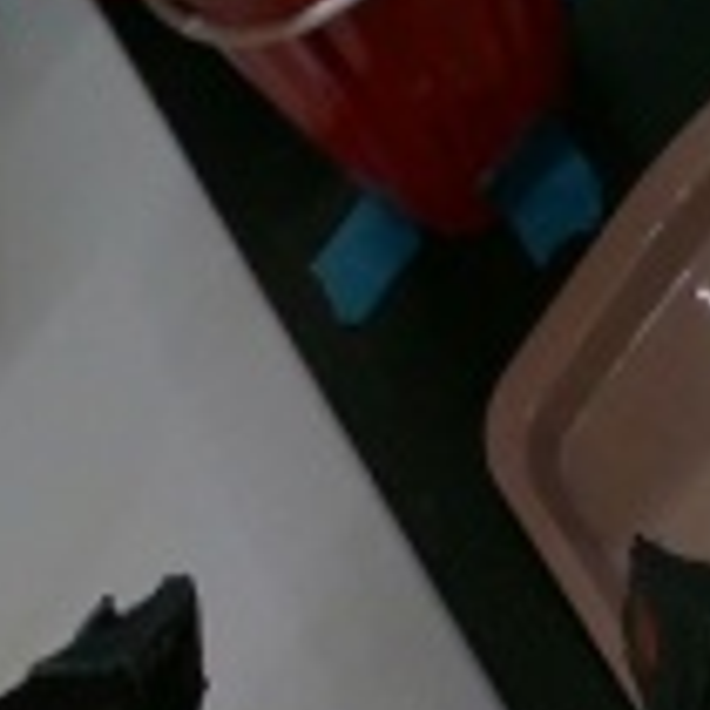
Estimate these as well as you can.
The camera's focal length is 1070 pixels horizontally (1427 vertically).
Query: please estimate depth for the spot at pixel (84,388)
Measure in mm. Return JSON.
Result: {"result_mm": 344}
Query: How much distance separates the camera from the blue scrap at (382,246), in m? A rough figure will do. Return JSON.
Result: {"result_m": 0.31}
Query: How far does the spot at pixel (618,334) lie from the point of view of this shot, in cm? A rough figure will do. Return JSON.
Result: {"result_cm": 27}
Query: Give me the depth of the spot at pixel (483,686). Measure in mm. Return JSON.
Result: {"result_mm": 256}
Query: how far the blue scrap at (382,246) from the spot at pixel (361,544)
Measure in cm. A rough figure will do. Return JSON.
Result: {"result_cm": 7}
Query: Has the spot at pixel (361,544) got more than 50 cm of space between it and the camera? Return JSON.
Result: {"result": false}
